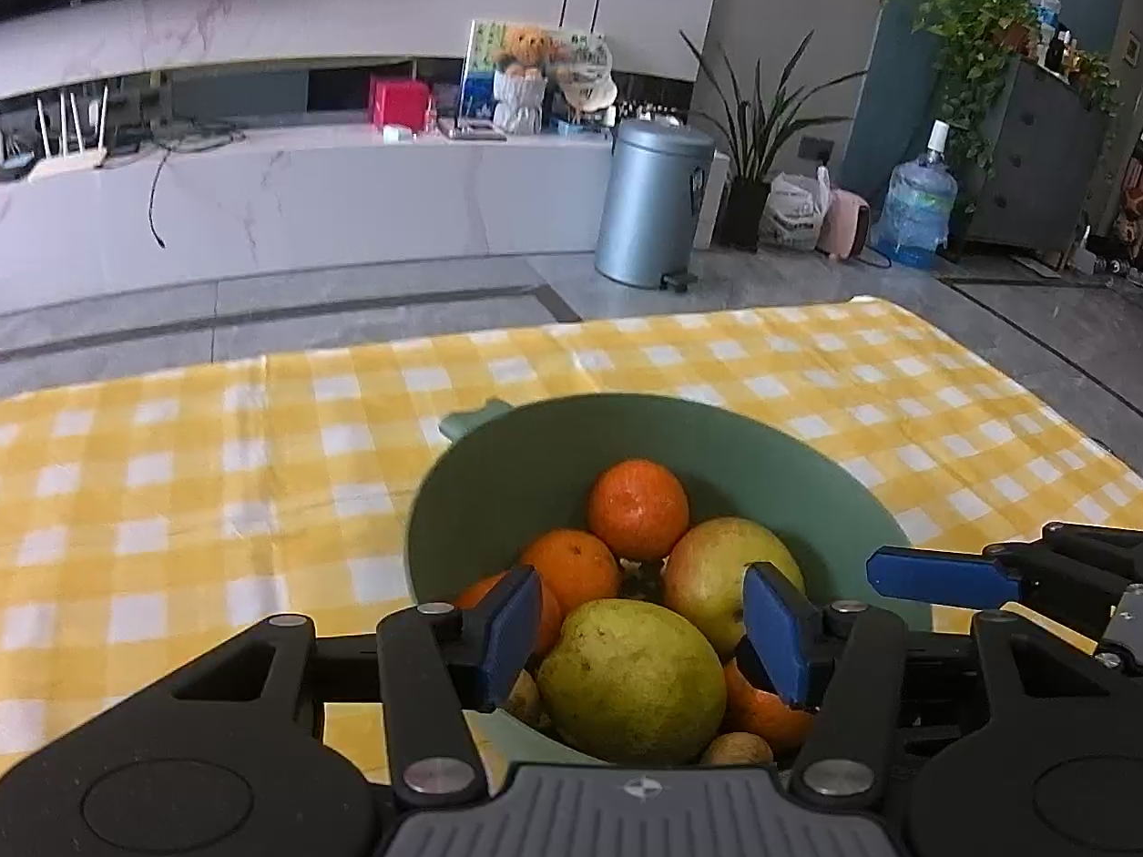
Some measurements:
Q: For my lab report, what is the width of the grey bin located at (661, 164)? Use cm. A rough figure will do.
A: About 23 centimeters
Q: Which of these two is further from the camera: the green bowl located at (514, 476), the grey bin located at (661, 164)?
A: The grey bin
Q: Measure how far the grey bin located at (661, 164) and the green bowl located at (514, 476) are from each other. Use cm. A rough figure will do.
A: About 141 centimeters
